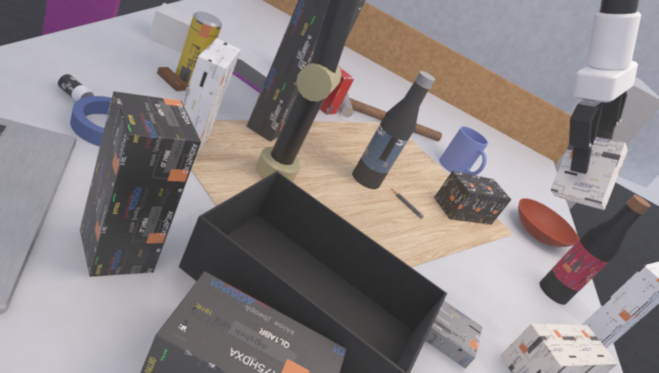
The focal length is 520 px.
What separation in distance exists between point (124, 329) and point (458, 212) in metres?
0.673

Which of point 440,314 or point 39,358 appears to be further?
point 440,314

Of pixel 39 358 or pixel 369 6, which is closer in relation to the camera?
pixel 39 358

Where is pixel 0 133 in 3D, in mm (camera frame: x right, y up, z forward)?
(-415, 67, 650)

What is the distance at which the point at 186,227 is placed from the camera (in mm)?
679

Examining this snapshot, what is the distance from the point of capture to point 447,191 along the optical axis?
40.37 inches

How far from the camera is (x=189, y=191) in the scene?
73.9 cm

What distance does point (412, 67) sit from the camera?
1609 mm

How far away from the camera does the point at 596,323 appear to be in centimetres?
80.0

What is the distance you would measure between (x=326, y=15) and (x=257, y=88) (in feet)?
1.314

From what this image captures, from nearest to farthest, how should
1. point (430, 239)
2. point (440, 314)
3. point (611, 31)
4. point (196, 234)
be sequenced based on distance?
1. point (196, 234)
2. point (611, 31)
3. point (440, 314)
4. point (430, 239)

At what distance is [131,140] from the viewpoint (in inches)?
18.28

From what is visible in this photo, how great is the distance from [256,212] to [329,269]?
13.4 cm

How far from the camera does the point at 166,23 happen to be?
3.448 ft

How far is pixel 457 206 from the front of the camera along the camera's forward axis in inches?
39.25

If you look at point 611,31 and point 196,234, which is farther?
point 611,31

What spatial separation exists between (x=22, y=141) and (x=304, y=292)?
0.409 meters

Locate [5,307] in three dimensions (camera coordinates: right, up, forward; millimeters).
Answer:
(-300, -112, 478)

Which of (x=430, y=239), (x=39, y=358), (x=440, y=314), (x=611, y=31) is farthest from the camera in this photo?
(x=430, y=239)

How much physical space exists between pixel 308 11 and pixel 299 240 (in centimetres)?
37.0

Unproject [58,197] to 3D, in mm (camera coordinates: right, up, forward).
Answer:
(-328, -14, 624)

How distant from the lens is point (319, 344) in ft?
1.730

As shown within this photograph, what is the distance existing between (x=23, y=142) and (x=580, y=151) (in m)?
0.720
